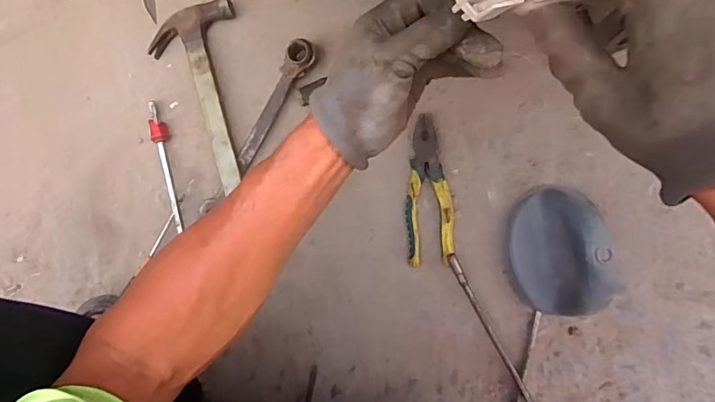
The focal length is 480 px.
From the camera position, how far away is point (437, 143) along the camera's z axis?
610 millimetres

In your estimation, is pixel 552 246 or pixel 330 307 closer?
pixel 552 246

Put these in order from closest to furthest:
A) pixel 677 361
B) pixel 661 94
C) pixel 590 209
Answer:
1. pixel 661 94
2. pixel 590 209
3. pixel 677 361

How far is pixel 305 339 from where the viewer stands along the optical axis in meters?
0.644

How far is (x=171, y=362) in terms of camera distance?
0.335 meters

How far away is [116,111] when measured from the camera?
26.24 inches

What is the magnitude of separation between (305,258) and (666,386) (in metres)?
0.463

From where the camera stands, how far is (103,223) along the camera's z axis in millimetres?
671

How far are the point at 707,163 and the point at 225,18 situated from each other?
21.99 inches

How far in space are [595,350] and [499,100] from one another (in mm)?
331

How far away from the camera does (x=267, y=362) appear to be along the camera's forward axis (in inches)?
25.46

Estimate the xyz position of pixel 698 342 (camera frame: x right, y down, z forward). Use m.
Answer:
(0.390, 0.162, 0.590)

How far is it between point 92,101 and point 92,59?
6.2 centimetres

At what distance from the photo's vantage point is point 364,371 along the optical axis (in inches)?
24.99

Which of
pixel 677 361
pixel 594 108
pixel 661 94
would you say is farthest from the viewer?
pixel 677 361

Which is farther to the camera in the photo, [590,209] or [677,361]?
[677,361]

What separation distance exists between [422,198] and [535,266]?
0.157 m

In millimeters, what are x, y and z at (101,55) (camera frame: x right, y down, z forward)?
(-375, -213, 665)

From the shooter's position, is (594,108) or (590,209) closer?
(594,108)

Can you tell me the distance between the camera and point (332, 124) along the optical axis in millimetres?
334

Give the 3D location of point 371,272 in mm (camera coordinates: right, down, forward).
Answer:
(17, 94, 634)

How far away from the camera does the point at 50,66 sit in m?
0.670

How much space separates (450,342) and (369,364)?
0.351 ft
